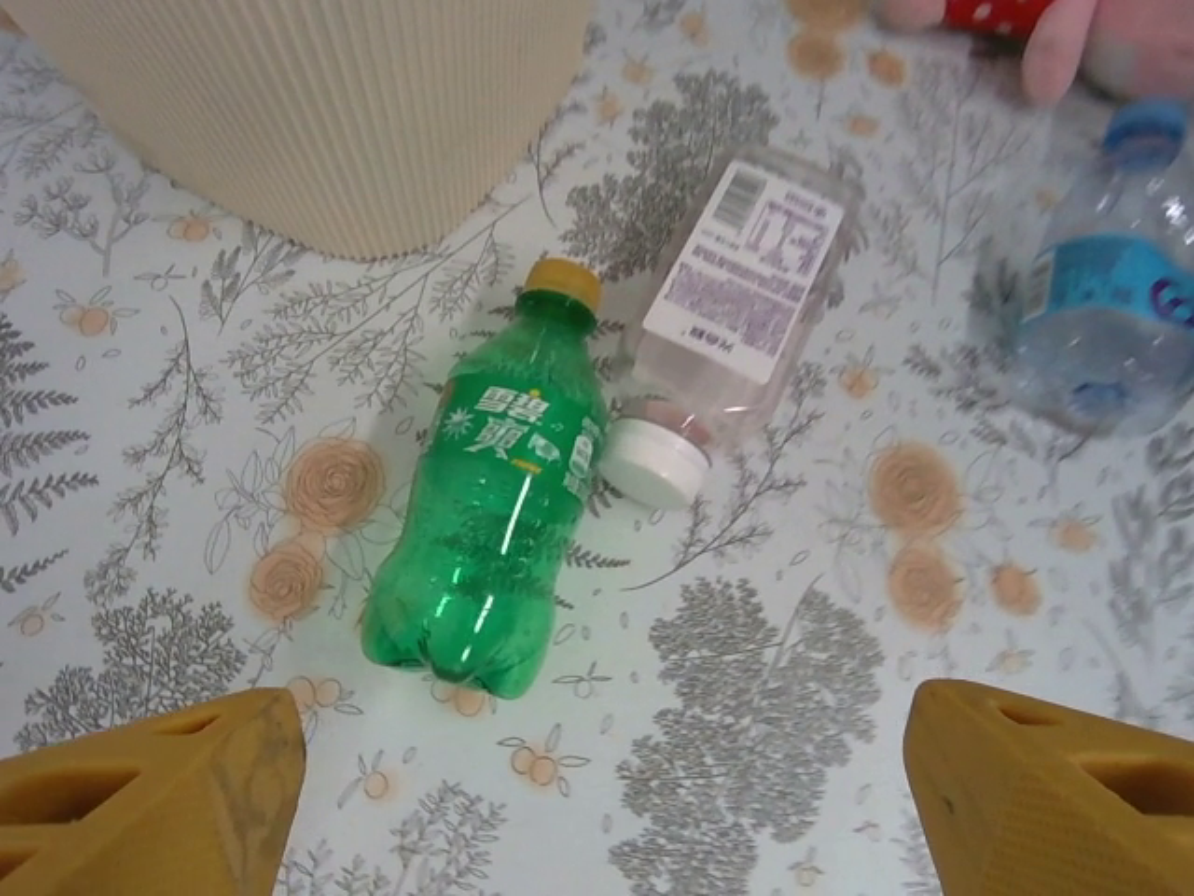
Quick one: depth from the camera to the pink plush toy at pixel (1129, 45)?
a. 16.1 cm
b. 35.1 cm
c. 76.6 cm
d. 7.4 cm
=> b.
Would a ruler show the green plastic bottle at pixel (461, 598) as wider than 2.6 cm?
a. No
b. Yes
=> b.
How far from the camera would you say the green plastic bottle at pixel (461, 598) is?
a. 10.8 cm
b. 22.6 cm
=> b.
